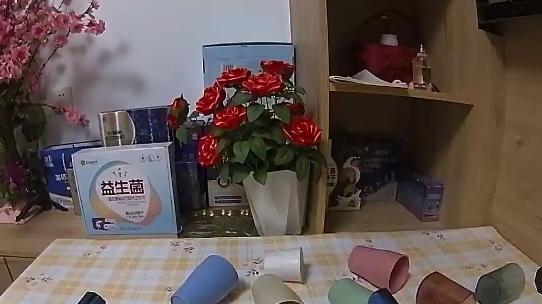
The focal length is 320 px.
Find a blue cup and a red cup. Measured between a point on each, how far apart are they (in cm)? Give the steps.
Blue cup: pixel (212, 281), depth ≈ 49.1 cm
Red cup: pixel (383, 269), depth ≈ 49.8 cm
Gap across the image ≈ 28.8 cm
Depth gap = 49.8 − 49.1 = 0.7 cm
Total distance = √(gap across the image² + depth gap²) = √(28.8² + 0.7²) = 28.8 cm
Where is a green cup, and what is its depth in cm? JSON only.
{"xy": [348, 297], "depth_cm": 43.3}
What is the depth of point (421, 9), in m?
0.754
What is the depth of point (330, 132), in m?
0.998
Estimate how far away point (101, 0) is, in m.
0.876
